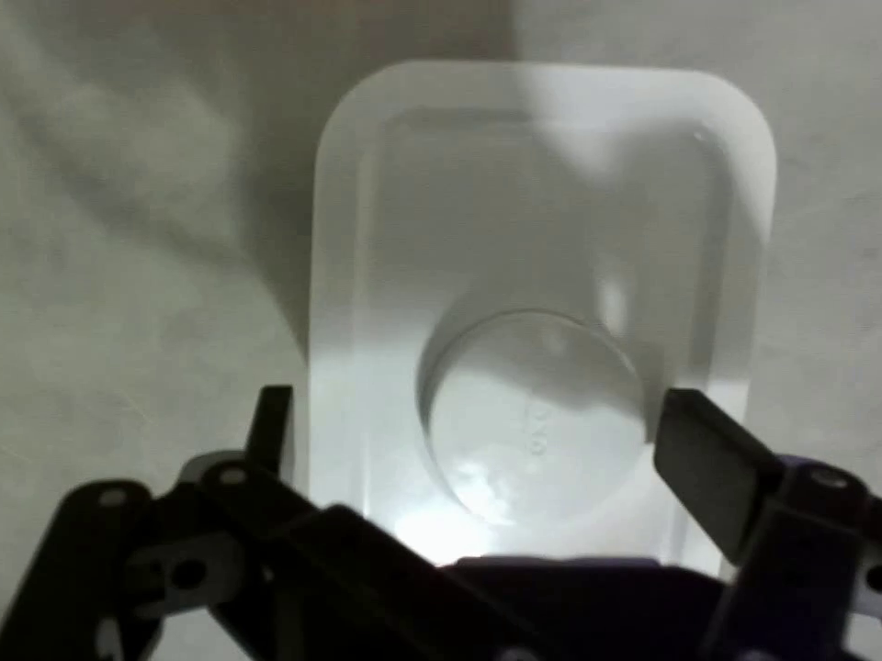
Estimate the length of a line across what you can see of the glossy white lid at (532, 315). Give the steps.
Physical size ≈ 10.7 cm
Edges: (311, 304), (753, 326)
Apparent size = √((753 - 311)² + (326 - 304)²) = 443 px
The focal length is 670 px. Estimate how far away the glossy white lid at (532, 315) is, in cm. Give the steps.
Depth = focal length · physical size / apparent size = 670 · 10.7 / 443 = 16.2 cm
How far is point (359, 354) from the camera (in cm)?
16.2
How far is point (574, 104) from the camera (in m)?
0.151
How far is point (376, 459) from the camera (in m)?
0.167
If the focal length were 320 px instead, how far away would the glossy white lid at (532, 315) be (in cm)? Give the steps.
Depth = focal length · physical size / apparent size = 320 · 10.7 / 443 = 7.7 cm
